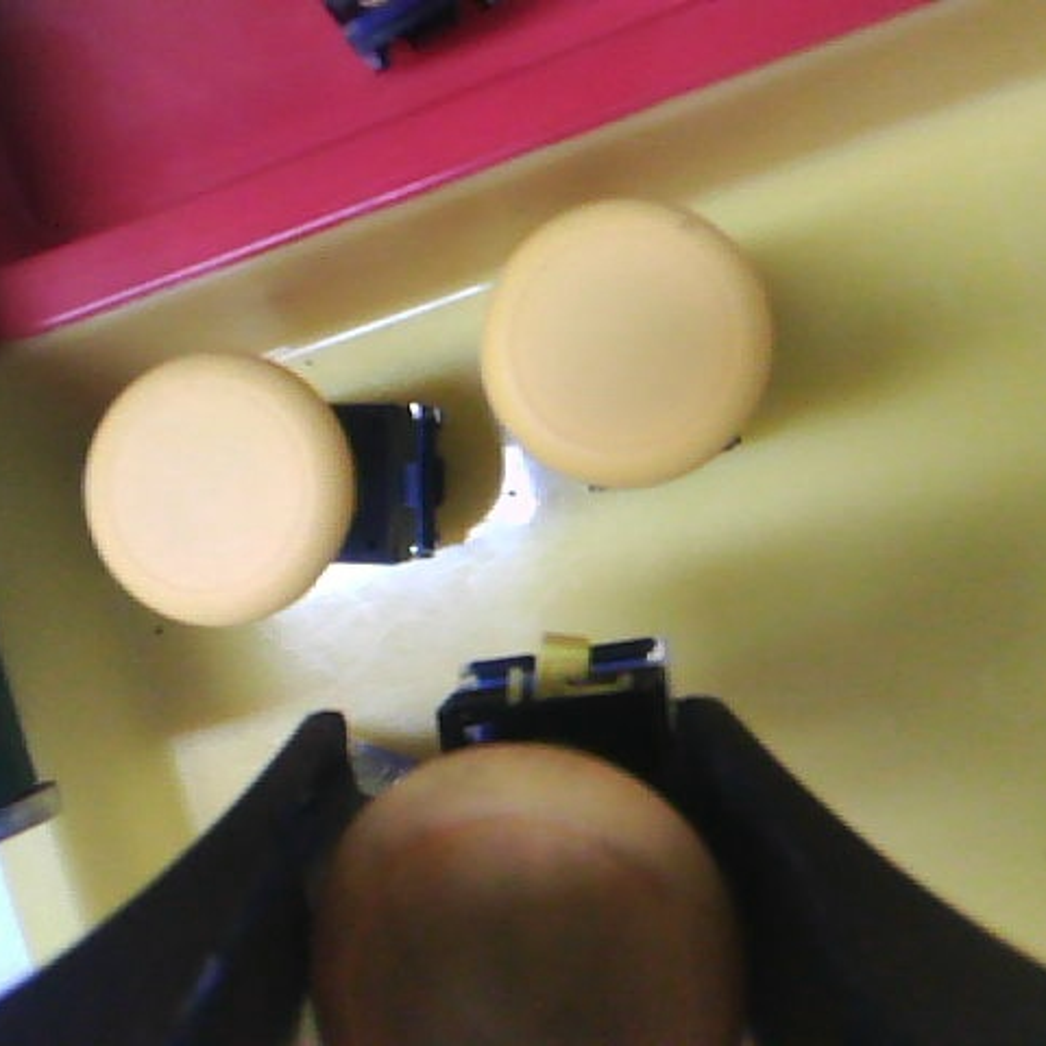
Q: To put the red tray located at x=68, y=157 at the image centre by sliding the object itself, should it move right or left?
A: Right.
Q: The red tray located at x=68, y=157 should sit in the middle of the final image. Adding canvas is not allowed, only trimming: which side, right or left?
A: Right.
